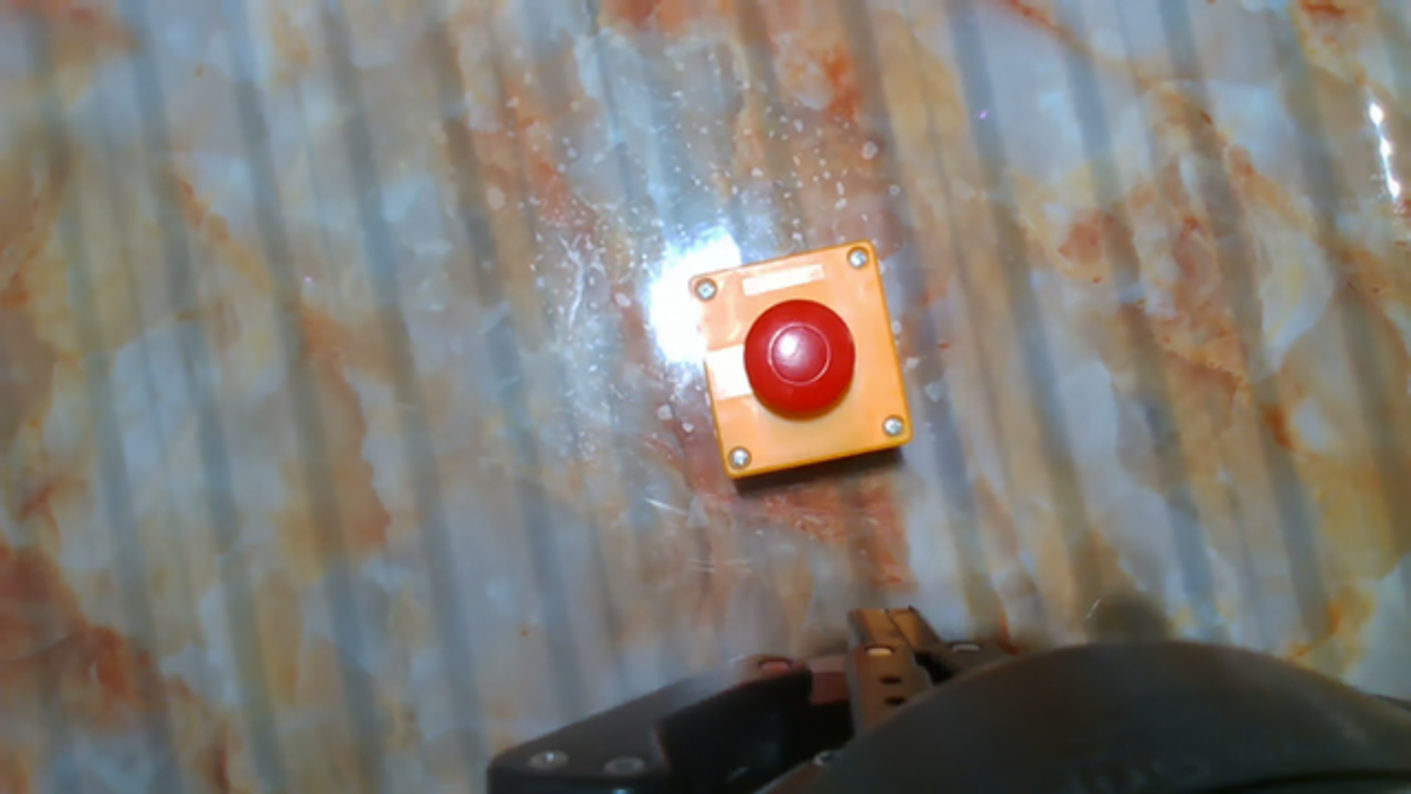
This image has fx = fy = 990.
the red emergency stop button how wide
1.5 inches
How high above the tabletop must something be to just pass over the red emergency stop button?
3.3 inches
